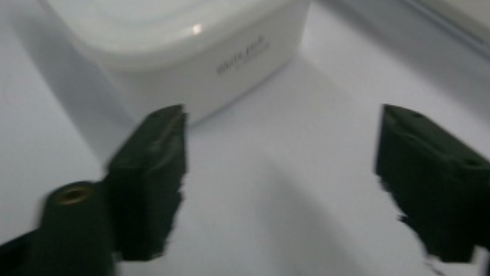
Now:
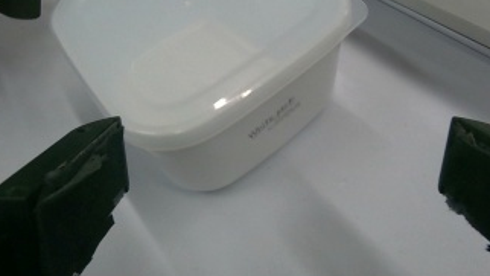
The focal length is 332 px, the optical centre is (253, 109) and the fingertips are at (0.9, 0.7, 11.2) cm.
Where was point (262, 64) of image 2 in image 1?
out of view
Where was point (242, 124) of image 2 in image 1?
[211, 54]
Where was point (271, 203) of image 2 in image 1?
[234, 153]
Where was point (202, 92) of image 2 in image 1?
[168, 15]
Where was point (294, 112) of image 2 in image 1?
[263, 53]
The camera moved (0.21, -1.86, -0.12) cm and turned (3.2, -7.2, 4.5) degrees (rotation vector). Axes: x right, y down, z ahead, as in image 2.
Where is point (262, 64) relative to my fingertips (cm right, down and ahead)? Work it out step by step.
Match in image 1: out of view, so can't triangulate
Depth ≈ 12.5 cm
Right of the camera = (x - centre x) · depth / focal length = (262 - 253) · 12.5 / 332 = 0.3 cm
Down from the camera = (y - centre y) · depth / focal length = (64 - 109) · 12.5 / 332 = -1.7 cm
From the fingertips = (right, down, depth) - fingertips = (0.3, -1.7, 12.5) - (0.9, 0.7, 11.2) = (-0.6, -2.4, 1.3) cm
Between the fingers? no
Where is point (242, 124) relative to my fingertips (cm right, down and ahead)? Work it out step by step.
Match in image 1: (211, 54)
Lens distortion: small
Corrected for the turn = (211, 54) rotated by (-3.2, 7.2, -4.5) degrees = (250, 75)
Parallax in y = 75 - 124 = -49 px
Pixels from centre = 75 - 109 = -34 px
Depth = (focal length · move down - pixels from centre · move ahead) / parallax = (332 · (-1.86) - (-34) · (-0.12)) / (-49) = (-617.52 - 4.08) / (-49) = -621.6 / (-49) = 12.7 cm
Right of the camera = (x - centre x) · depth / focal length = (242 - 253) · 12.7 / 332 = -0.4 cm
Down from the camera = (y - centre y) · depth / focal length = (124 - 109) · 12.7 / 332 = 0.6 cm
From the fingertips = (right, down, depth) - fingertips = (-0.4, 0.6, 12.7) - (0.9, 0.7, 11.2) = (-1.3, -0.1, 1.5) cm
Between the fingers? maybe
